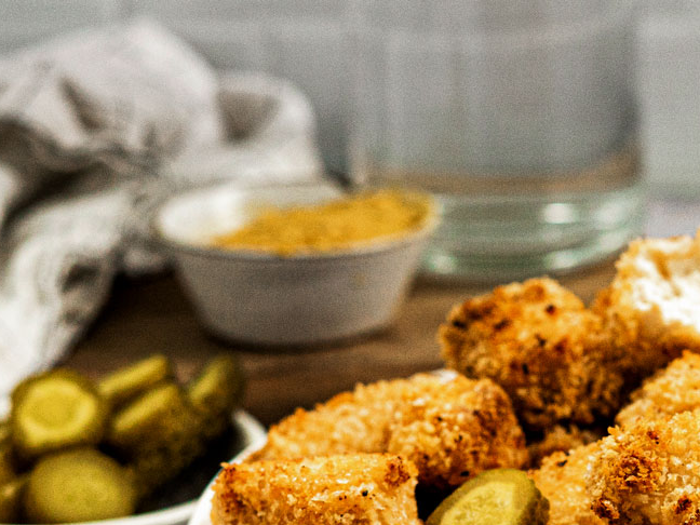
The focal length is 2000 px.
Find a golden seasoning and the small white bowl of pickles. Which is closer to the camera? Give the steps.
Golden seasoning: at (330, 225), depth ≈ 63.1 cm
Small white bowl of pickles: at (67, 480), depth ≈ 50.7 cm
Compare the depths: 50.7 < 63.1
Closer to the camera: small white bowl of pickles
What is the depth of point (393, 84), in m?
0.692
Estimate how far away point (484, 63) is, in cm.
68.2
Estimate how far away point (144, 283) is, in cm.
69.8
